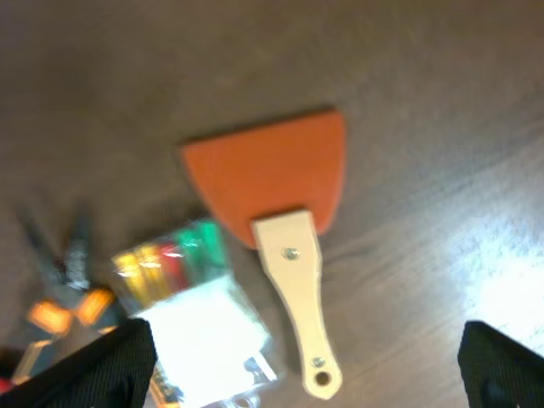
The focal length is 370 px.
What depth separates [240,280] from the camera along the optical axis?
24.3cm

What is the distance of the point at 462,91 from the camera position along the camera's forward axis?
21.7cm

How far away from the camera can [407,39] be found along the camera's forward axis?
213 mm

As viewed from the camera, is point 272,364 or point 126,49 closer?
point 126,49

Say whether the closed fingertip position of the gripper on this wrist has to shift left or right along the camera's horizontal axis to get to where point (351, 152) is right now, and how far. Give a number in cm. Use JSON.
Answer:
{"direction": "right", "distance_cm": 4.2}

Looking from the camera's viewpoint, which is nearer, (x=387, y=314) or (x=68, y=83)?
(x=68, y=83)

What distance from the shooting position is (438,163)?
22.5 cm

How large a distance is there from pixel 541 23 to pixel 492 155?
8.4 cm

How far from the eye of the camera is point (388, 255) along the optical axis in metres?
0.237

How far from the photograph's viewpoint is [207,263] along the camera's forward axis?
241 mm

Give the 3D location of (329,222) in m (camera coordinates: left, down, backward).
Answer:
(-0.037, 0.012, -0.233)

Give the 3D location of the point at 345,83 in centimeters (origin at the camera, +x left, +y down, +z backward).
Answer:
(-4.4, -7.3, -21.9)

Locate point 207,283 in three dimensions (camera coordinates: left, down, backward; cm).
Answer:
(4.1, 5.2, -24.4)

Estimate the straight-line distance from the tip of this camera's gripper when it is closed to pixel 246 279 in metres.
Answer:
0.151

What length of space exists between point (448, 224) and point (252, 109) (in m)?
0.146

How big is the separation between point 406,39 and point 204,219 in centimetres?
16.5

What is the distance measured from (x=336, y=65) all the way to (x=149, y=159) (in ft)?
0.416

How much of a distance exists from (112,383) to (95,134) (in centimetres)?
18.4

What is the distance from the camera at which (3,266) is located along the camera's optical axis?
24.6 cm

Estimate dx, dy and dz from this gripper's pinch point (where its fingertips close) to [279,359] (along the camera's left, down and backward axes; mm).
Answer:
(2, 73, -158)

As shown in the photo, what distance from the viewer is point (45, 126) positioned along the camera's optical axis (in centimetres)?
22.9

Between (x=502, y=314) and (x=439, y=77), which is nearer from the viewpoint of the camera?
(x=439, y=77)

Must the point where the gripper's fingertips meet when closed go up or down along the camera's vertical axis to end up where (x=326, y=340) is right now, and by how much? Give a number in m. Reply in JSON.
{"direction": "down", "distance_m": 0.054}

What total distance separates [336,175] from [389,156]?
36mm

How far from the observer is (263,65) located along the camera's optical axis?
219 mm
